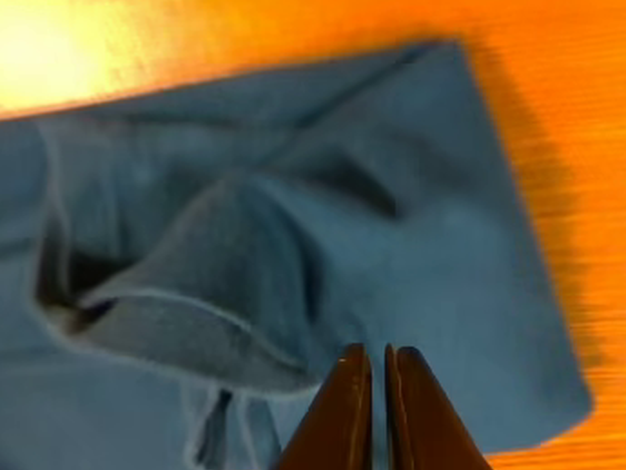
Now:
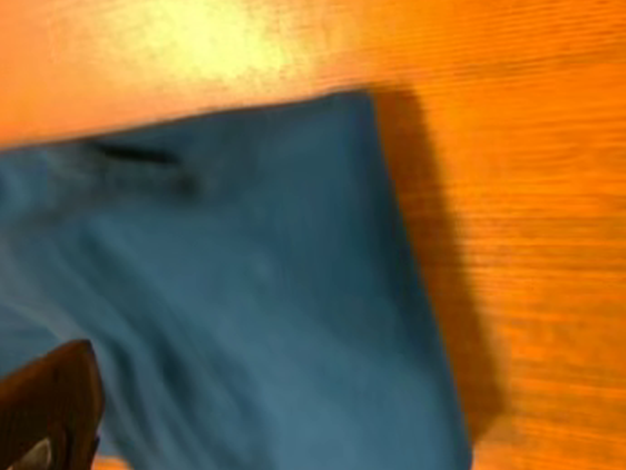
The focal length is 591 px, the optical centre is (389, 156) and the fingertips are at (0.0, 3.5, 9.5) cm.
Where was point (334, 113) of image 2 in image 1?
[436, 62]
